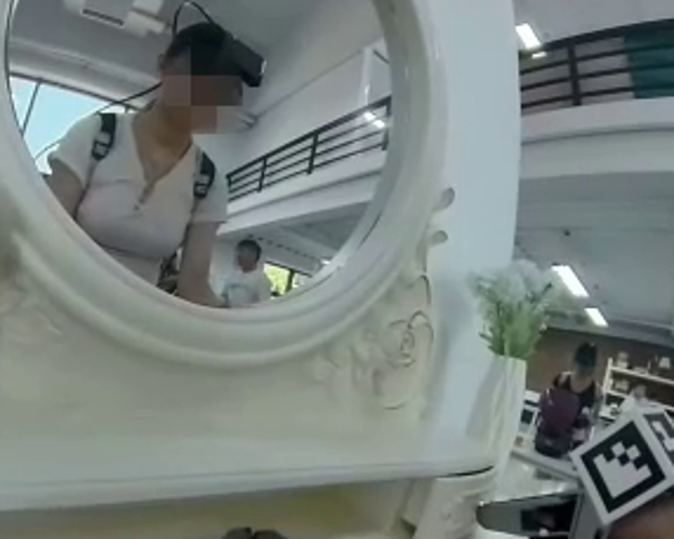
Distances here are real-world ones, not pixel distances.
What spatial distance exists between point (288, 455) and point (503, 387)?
0.362 m

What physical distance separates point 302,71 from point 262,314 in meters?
4.861

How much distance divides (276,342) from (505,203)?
66.4cm

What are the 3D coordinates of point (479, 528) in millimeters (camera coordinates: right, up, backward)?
(195, -305, -368)

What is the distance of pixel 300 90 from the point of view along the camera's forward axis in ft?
15.265

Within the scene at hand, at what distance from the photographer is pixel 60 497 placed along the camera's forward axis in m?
0.108

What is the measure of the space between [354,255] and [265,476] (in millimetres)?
277

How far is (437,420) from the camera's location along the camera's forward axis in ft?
1.990

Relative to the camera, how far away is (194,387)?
274 mm

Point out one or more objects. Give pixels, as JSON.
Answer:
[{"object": "big oval mirror", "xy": [203, 121]}]

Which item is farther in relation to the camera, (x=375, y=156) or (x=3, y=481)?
(x=375, y=156)

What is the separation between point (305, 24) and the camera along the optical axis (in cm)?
400.0

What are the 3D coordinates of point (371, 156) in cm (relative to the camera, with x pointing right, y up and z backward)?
(35.8, 113.4, -367.4)

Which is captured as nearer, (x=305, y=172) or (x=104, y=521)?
(x=104, y=521)

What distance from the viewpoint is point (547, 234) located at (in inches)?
160.86

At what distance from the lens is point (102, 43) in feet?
10.849

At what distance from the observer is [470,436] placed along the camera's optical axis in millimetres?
473

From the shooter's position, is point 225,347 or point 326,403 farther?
point 326,403
